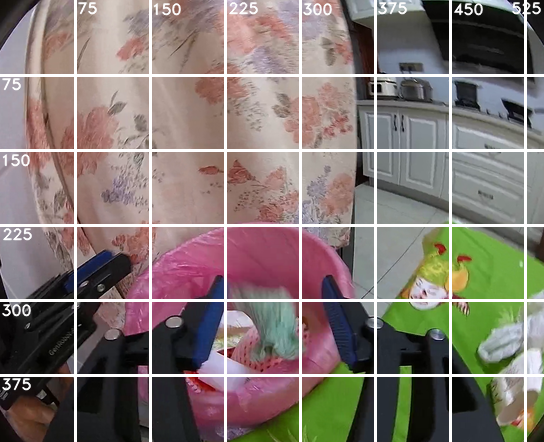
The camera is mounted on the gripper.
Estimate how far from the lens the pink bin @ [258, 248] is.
Roughly 305 mm from the viewpoint.
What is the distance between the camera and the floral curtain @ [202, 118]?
Roughly 311 mm from the viewpoint.
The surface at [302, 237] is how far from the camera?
The camera is 256 mm from the surface at [302, 237].
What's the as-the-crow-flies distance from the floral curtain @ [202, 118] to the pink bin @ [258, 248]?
Roughly 226 mm in a straight line.
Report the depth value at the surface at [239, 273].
About 318 mm.
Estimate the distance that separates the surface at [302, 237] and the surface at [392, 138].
Looks like 1621 mm.
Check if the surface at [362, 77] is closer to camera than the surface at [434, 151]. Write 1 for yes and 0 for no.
0
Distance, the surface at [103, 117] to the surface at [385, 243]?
They're about 1386 mm apart.
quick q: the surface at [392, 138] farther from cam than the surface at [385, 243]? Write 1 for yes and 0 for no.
1
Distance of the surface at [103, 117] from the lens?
I'd estimate 204 mm.
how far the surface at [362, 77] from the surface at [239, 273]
Roughly 2234 mm.
